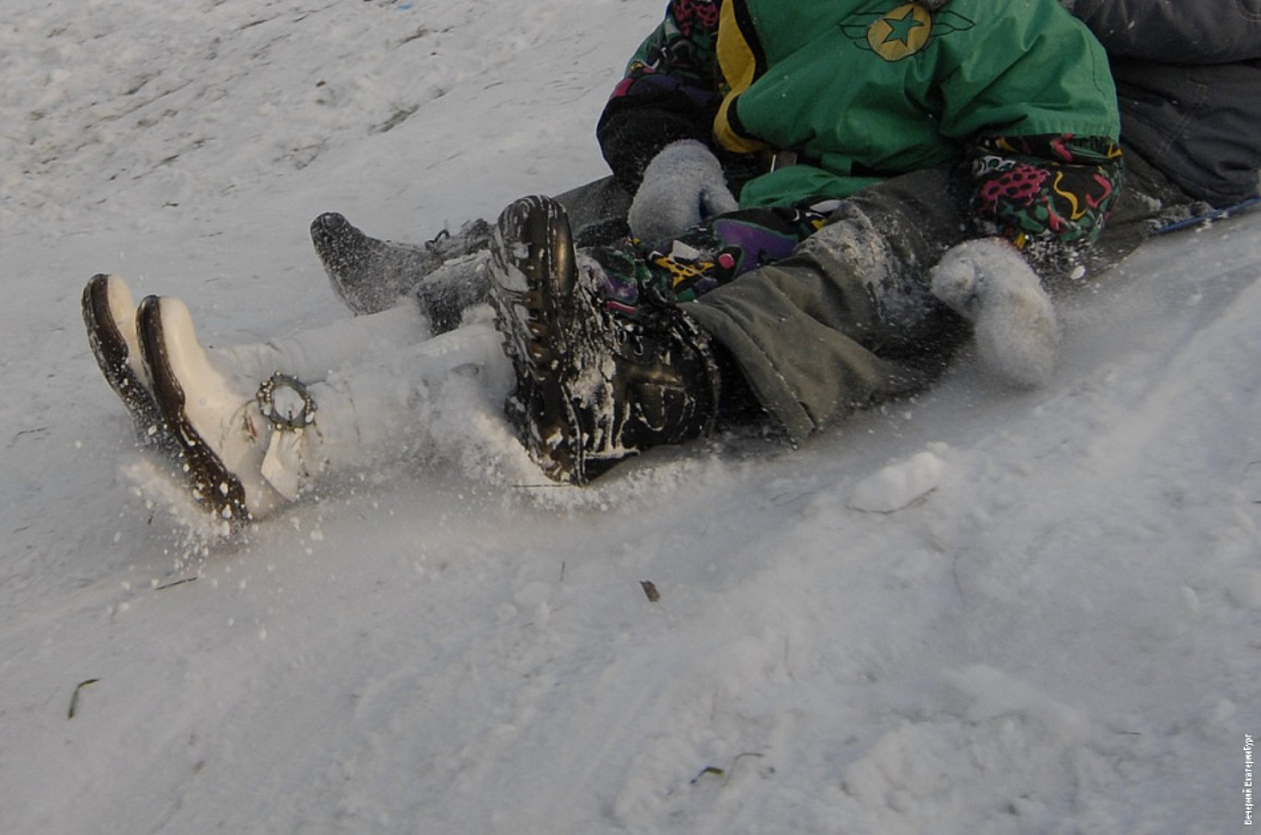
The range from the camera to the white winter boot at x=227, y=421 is 4.8 ft.
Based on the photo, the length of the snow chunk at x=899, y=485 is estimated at 0.3 ft.
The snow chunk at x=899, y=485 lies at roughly 4.8 ft from the camera.
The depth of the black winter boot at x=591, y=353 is 4.9 ft.
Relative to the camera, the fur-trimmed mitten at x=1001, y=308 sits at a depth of 5.2 ft.
